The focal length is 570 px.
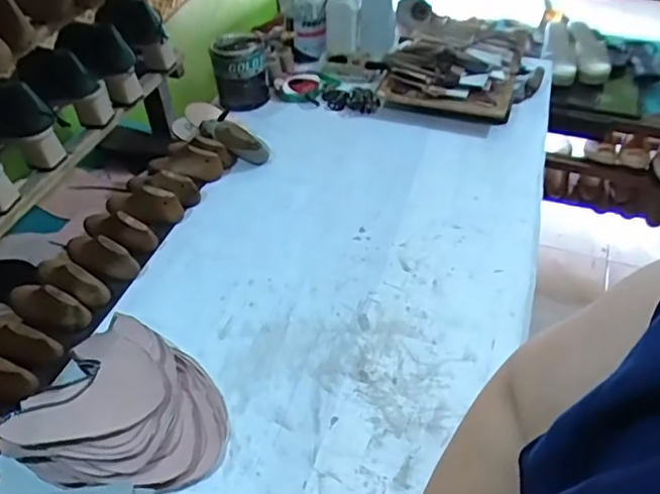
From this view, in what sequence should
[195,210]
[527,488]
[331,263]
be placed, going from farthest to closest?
[195,210]
[331,263]
[527,488]

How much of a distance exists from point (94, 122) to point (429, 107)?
2.051 ft

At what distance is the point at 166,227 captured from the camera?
958mm

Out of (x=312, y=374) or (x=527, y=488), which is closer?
(x=527, y=488)

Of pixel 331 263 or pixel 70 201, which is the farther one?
pixel 70 201

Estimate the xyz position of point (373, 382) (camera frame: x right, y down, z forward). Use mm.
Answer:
(57, 176, 740)

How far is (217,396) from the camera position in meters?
0.726

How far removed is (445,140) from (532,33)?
0.735 m

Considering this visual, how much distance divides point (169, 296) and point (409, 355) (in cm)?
36.1

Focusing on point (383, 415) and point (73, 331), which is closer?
point (383, 415)

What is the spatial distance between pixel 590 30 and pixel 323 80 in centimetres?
84.8

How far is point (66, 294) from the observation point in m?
0.801

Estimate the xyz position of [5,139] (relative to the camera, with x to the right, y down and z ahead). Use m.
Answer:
(-0.512, -0.169, 0.900)

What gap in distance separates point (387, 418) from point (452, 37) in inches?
33.07

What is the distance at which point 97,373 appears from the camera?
0.683 m

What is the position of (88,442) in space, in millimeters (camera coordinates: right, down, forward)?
(-267, 216, 630)

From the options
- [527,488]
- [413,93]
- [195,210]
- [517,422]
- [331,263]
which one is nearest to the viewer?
[527,488]

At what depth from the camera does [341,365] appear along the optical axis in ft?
2.505

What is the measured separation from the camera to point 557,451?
12.09 inches

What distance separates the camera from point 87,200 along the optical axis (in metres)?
1.206

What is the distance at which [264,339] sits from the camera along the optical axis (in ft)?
2.595

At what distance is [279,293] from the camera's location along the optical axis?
33.31 inches

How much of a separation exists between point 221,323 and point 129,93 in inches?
19.06
